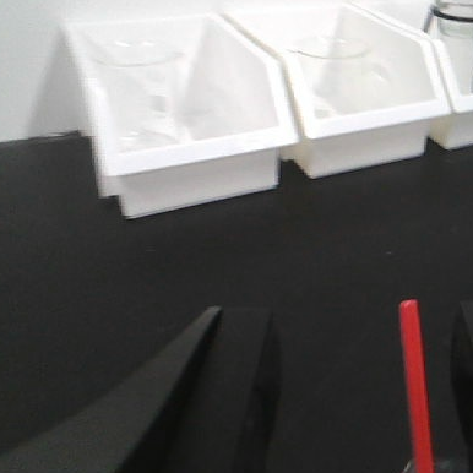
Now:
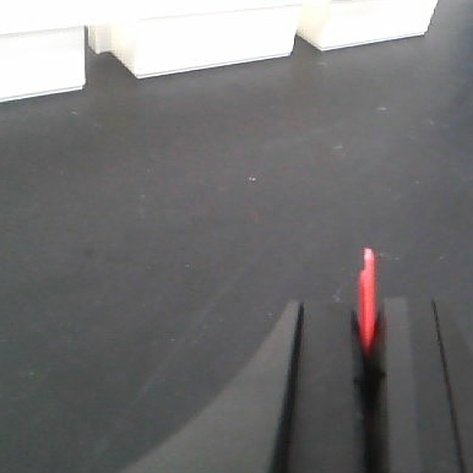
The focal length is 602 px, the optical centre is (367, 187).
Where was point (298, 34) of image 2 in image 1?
[429, 138]
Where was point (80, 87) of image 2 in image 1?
[271, 187]
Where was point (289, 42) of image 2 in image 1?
[421, 145]
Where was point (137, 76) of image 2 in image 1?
[311, 177]
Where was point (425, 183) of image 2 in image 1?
out of view
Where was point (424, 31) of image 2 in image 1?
out of view
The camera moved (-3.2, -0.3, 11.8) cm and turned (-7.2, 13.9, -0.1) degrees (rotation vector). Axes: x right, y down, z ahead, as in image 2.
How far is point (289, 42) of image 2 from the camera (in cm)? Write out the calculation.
In image 1: (421, 145)
Lens distortion: small
With the camera's turn undone = (421, 145) rotated by (7.2, -13.9, 0.1) degrees = (274, 67)
Shift in y = 67 - 42 = 25 px
Pixels from centre = 67 - 187 = -120 px
Depth = (focal length · move down - pixels from centre · move ahead) / shift = (602 · (-0.3) - (-120) · 11.8) / 25 = (-180.6 - (-1416)) / 25 = 1235.4 / 25 = 49.4 cm
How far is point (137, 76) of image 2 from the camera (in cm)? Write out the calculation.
In image 1: (311, 177)
Lens distortion: small
With the camera's turn undone = (311, 177) rotated by (7.2, -13.9, 0.1) degrees = (156, 97)
Shift in y = 97 - 76 = 21 px
Pixels from centre = 97 - 187 = -90 px
Depth = (focal length · move down - pixels from centre · move ahead) / shift = (602 · (-0.3) - (-90) · 11.8) / 21 = (-180.6 - (-1062)) / 21 = 881.4 / 21 = 42.0 cm
